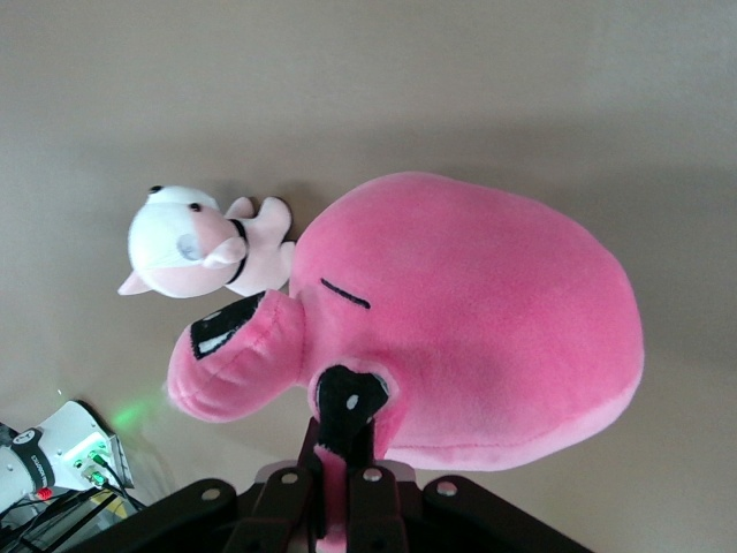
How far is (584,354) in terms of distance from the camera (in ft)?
0.60

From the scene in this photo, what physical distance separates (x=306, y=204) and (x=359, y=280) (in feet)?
1.13

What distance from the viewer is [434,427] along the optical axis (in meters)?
0.17

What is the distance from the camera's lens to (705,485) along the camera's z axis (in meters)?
0.41

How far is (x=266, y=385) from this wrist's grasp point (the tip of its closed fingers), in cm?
3.8

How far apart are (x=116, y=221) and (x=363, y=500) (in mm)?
739

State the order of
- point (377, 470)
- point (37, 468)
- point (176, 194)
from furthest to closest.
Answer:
point (37, 468) → point (176, 194) → point (377, 470)

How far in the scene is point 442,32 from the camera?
382mm

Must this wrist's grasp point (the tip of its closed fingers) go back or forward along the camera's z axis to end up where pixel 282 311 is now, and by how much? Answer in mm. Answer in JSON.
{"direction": "forward", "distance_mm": 22}

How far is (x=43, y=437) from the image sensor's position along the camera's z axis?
0.93m

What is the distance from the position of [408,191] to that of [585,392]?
119mm

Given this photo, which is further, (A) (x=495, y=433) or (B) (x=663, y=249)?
(B) (x=663, y=249)

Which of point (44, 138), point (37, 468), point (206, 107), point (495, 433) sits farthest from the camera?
point (37, 468)

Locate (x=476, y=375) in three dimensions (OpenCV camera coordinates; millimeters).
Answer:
(41, 38, 175)

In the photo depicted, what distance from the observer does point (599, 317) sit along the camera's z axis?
0.628 feet

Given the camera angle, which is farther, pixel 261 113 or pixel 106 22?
pixel 106 22

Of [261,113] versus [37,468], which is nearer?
[261,113]

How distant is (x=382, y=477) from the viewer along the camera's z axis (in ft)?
0.38

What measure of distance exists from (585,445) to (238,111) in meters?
0.53

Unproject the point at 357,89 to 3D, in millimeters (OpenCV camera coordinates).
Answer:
(-14, -186, 437)

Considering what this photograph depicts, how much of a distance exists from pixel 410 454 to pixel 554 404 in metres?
0.06

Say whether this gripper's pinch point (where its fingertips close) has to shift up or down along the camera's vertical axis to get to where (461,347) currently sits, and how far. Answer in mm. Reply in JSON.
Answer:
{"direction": "up", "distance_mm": 32}

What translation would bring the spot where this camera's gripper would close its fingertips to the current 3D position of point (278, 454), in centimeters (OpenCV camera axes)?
(-14.1, 22.8, 56.1)

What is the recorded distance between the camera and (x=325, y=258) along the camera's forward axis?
19.9 cm

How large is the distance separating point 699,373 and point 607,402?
0.27 metres

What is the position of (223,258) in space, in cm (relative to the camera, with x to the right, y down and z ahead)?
(-13.2, -1.8, 39.9)

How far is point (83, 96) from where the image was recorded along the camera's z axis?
0.64 m
